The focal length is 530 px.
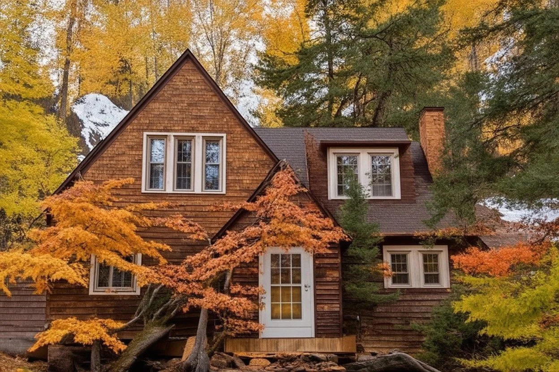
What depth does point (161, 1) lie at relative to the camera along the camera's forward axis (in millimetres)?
35875

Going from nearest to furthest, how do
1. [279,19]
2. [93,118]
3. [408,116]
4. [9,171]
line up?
[9,171] → [408,116] → [279,19] → [93,118]

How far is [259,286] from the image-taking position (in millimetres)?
11742

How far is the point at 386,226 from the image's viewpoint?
14594mm

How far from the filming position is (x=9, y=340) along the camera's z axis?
42.2ft

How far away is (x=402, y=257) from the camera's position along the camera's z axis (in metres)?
14.8

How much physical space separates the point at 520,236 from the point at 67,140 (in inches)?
729

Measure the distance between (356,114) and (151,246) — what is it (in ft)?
56.0

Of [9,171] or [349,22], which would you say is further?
[349,22]

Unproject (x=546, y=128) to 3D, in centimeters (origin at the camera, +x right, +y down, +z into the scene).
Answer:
(592, -127, 1171)

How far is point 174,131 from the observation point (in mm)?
14234

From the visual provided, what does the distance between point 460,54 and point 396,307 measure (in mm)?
7738

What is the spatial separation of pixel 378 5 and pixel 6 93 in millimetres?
17671

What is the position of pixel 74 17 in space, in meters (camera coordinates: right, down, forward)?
(-12.03, -9.90, 31.00)

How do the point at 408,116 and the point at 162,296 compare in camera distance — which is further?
the point at 408,116

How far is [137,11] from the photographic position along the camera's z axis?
3425 centimetres

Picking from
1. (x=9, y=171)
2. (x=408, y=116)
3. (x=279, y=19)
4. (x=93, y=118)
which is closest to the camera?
(x=9, y=171)

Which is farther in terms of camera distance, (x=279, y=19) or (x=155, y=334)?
(x=279, y=19)

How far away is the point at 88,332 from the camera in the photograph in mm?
9859

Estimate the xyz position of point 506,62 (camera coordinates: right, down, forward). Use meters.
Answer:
(5.69, -3.09, 13.21)

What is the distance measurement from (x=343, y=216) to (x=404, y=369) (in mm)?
3946

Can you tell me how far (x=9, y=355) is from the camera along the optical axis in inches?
498

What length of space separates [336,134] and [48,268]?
10227 millimetres
